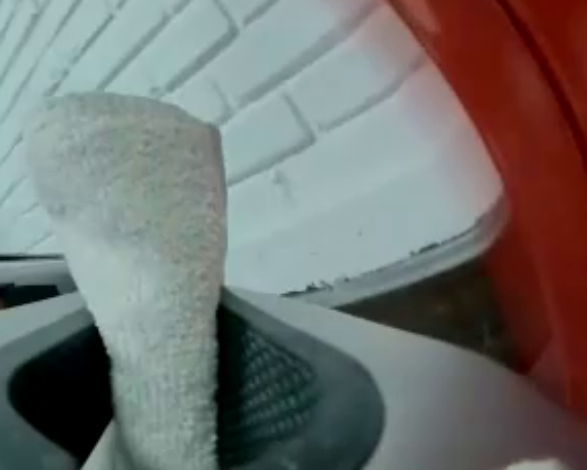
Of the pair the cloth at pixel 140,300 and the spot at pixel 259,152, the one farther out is the spot at pixel 259,152.
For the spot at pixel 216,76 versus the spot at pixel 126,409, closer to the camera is the spot at pixel 126,409.
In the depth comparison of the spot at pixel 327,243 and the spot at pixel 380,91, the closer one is the spot at pixel 380,91.
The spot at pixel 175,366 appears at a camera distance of 8 centimetres.
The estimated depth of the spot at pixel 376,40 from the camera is 24 centimetres.
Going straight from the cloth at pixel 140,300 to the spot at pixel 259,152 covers 25 centimetres.
